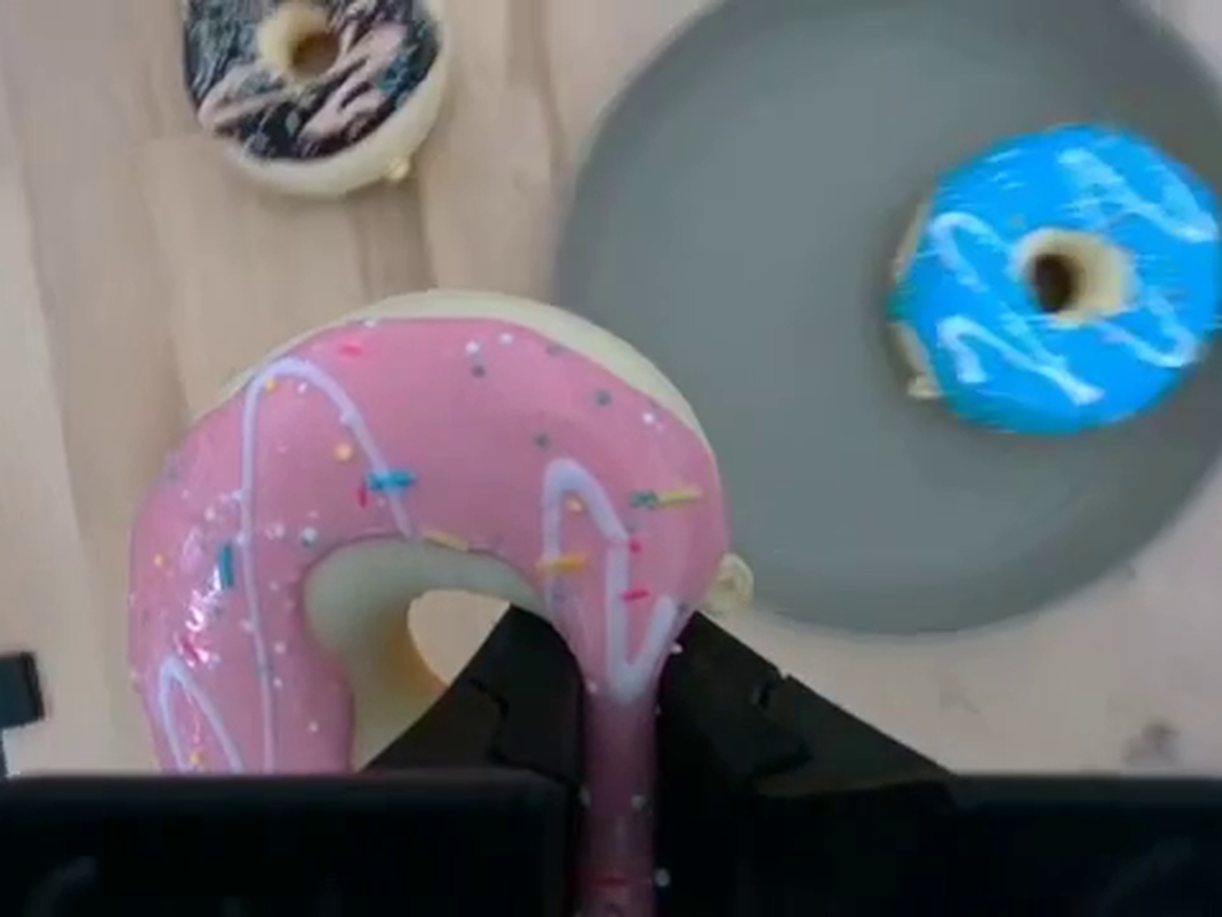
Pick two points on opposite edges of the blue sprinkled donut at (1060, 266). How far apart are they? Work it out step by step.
Real size ≈ 8.2 cm
Edges: (1060, 128), (1060, 431)
Size in pixels = 431 - 128 = 303 px
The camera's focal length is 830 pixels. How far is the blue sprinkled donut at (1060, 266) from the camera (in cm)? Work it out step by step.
Distance = focal length × real size / size in pixels = 830 × 8.2 / 303 = 22.5 cm
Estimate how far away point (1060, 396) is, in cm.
22.4
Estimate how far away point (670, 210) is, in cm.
25.4
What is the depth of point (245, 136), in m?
0.244
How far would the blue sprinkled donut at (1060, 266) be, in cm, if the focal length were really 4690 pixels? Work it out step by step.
Distance = focal length × real size / size in pixels = 4690 × 8.2 / 303 = 126.9 cm
